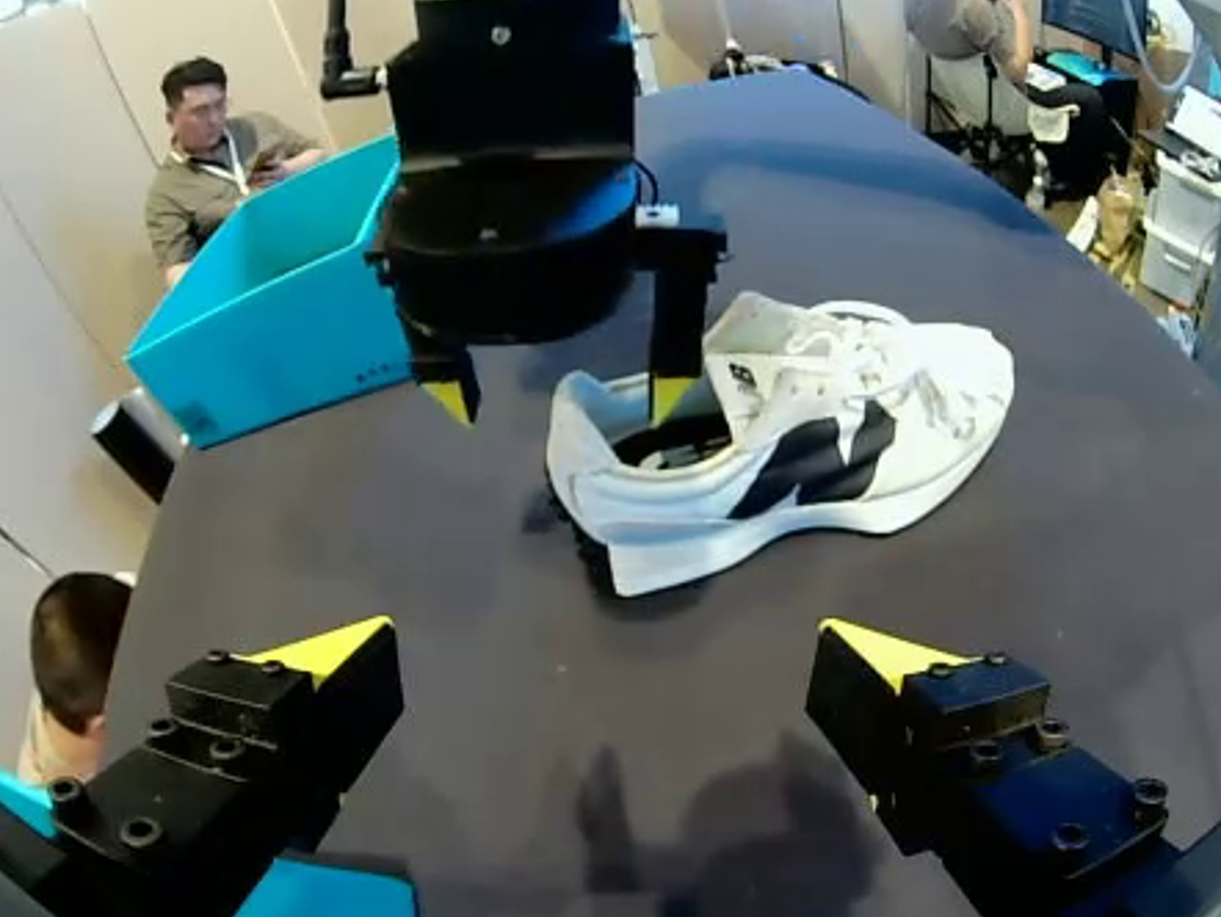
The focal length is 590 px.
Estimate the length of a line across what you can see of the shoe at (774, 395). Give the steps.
Actual size ≈ 12.8 cm
Edge pixels: (749, 295), (807, 528)
Apparent size = √((807 − 749)² + (528 − 295)²) = 240 px
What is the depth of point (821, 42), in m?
1.834
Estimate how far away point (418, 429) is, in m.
0.459
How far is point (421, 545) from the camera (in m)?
0.376
